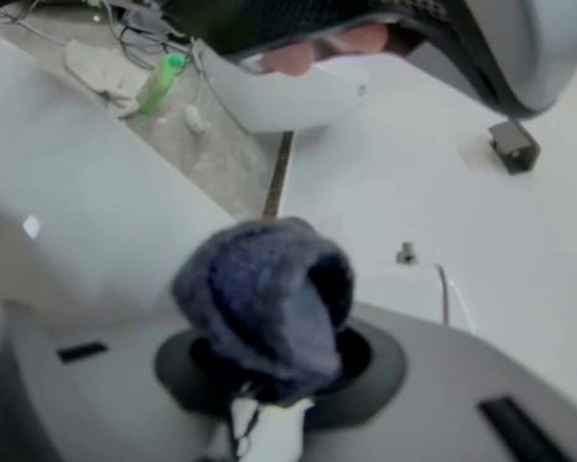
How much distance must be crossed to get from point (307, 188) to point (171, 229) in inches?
30.11

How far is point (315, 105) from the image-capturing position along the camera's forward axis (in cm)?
60.3

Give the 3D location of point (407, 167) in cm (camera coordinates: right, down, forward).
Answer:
(45.5, -22.6, 61.7)

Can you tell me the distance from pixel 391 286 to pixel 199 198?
23.5cm

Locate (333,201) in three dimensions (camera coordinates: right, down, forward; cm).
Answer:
(17.8, -11.4, 71.8)

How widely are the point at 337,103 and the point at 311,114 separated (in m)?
0.110

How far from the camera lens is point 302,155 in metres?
0.919

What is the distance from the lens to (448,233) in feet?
1.493

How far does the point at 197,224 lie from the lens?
94mm

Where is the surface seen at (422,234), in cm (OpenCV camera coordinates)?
(40.0, 2.0, 49.9)

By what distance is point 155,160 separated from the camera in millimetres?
74

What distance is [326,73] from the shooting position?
49.3 cm

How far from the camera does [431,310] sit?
19.3cm

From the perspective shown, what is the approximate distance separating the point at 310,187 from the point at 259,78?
0.483 m

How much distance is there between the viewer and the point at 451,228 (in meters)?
0.456

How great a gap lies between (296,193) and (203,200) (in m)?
0.750

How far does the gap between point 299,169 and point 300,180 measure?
78mm

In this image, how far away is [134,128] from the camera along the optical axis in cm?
39.0
